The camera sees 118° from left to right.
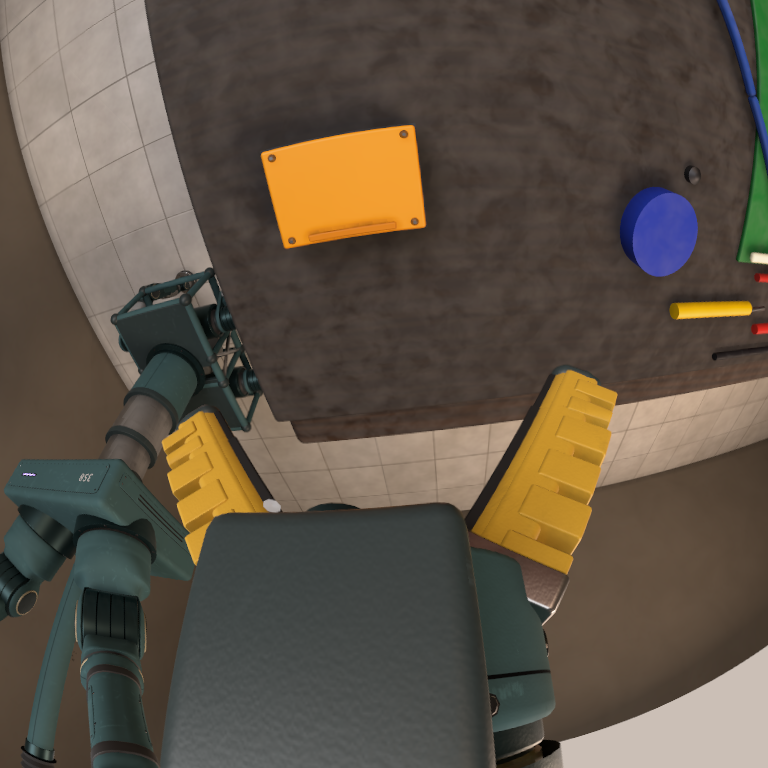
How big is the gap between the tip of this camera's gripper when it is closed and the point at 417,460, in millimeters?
1944

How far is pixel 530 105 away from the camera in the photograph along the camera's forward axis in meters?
0.360

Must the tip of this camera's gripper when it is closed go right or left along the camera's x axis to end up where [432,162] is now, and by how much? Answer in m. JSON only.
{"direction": "right", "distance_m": 0.062}

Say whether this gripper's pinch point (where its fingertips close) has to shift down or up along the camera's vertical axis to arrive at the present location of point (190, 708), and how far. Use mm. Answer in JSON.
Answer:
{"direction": "down", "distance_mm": 19}

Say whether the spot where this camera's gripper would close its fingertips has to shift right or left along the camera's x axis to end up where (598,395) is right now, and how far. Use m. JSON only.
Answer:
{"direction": "right", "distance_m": 0.064}

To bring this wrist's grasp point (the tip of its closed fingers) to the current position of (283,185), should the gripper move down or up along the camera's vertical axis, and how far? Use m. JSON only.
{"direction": "up", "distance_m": 0.241}

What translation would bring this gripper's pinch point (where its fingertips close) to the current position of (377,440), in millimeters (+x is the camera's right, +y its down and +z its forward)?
(-33, 279, 1780)

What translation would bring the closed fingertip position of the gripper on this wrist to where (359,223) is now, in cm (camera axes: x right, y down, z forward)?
(-2.9, -20.1, 28.3)

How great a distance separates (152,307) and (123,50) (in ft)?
3.328

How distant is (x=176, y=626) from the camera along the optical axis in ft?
5.321

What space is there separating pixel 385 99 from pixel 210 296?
4.008 ft

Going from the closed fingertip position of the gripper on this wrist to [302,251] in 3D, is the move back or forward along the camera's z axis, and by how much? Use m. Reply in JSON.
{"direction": "forward", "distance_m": 0.368}

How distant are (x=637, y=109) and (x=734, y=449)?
11.093 feet

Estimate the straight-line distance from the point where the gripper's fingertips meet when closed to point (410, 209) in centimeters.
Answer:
34.8

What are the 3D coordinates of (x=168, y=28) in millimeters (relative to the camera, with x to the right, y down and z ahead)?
(-280, -463, 267)

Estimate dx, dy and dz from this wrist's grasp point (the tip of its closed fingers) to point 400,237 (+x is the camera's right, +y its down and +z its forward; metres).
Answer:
(0.023, -0.214, 0.358)

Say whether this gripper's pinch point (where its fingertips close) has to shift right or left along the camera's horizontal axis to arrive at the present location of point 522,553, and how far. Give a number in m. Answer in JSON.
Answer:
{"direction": "right", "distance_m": 0.029}

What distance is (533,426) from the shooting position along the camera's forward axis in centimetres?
9.7

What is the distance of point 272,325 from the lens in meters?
0.574

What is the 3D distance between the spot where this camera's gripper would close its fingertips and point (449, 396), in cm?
55.9
